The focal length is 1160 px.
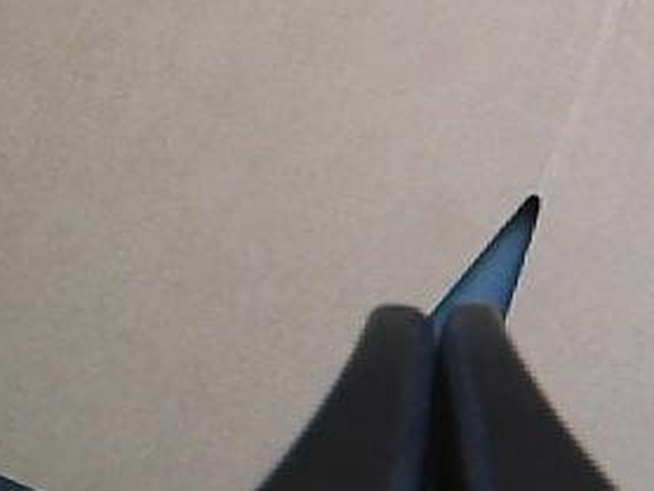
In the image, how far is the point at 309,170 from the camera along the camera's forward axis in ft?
0.91

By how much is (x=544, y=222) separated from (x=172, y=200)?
0.09 meters

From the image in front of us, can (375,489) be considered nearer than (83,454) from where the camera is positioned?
Yes

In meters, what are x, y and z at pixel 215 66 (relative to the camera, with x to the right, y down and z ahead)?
(-0.027, -0.044, 0.284)

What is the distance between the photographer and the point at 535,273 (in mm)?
271

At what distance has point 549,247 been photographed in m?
0.27

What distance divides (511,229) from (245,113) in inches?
2.74

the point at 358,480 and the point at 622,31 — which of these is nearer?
the point at 358,480

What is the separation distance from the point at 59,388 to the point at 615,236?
13.0 cm

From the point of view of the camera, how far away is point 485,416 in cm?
9.7

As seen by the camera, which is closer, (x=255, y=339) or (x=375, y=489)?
(x=375, y=489)

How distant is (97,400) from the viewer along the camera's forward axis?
0.868 feet

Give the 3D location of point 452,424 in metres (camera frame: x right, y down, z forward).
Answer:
(0.010, 0.015, 0.098)

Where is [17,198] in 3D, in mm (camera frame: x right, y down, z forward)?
(-71, -11, 276)

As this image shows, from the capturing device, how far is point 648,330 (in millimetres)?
268

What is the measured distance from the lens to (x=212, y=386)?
0.27m

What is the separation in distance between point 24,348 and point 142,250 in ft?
0.11

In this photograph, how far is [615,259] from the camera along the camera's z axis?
0.27 m

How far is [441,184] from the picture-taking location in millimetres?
276

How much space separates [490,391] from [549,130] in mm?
188
